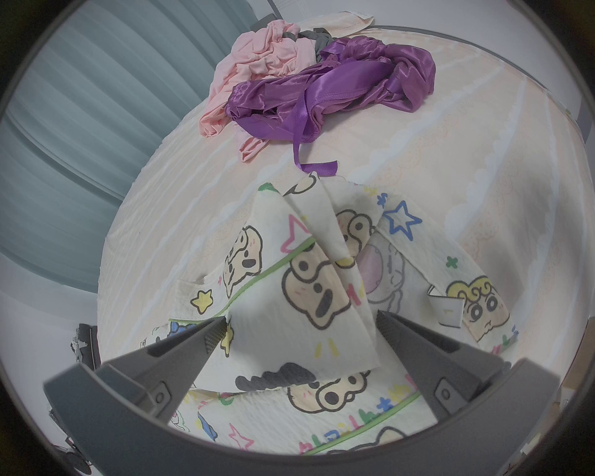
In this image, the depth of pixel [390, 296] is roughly 83 mm.
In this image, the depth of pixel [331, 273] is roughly 71 mm.
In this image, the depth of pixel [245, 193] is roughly 164 mm.
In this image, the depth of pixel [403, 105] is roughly 121 mm.
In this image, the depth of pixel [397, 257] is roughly 88 mm.
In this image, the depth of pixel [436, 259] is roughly 78 mm.
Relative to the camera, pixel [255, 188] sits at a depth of 163 mm.
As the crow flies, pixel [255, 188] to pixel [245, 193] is 12 mm.
